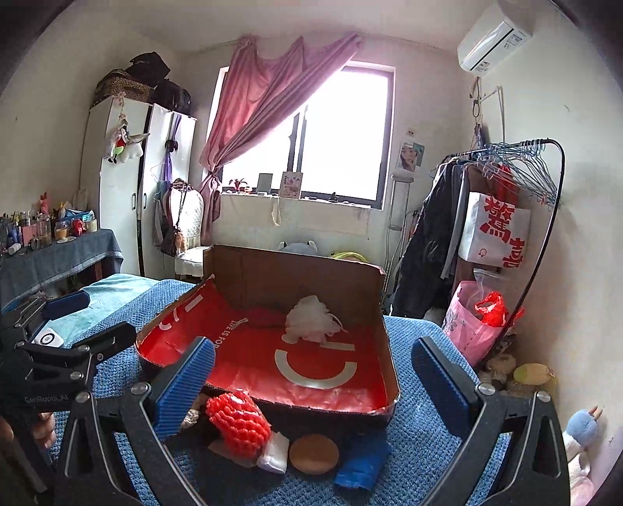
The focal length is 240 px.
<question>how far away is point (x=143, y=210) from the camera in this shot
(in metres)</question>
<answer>1.472 m</answer>
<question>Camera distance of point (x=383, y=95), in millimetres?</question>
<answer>1667 mm</answer>
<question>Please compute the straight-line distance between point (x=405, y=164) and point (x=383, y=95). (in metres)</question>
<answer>0.717 m</answer>
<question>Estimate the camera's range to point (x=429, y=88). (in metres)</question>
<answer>1.480 m</answer>
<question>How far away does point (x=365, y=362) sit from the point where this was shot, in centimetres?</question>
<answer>37.8 cm</answer>
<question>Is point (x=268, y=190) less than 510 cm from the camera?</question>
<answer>yes</answer>
